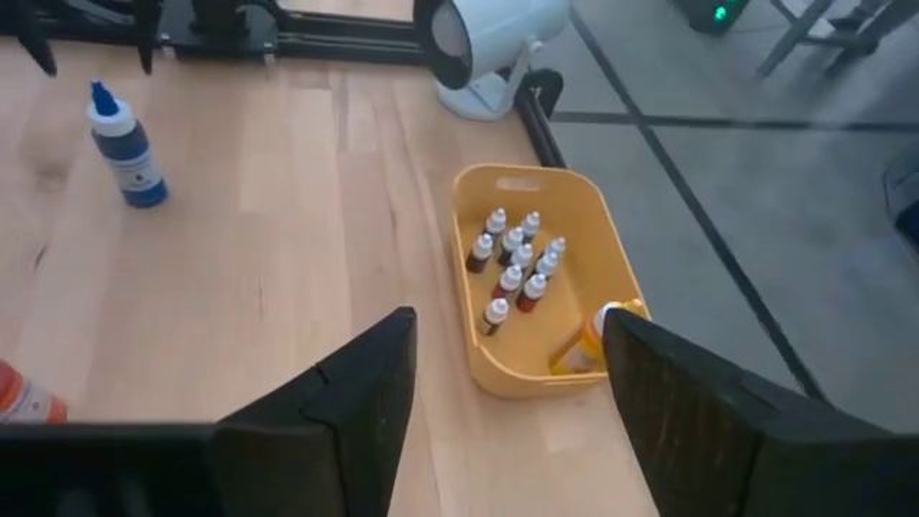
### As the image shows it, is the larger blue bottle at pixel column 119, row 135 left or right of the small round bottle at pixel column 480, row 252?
Left.

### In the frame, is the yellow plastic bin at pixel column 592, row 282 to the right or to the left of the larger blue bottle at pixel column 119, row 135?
Right.

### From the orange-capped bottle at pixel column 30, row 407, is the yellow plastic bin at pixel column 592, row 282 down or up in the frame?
Up.

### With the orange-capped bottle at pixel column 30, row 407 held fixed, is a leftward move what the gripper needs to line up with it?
Yep.

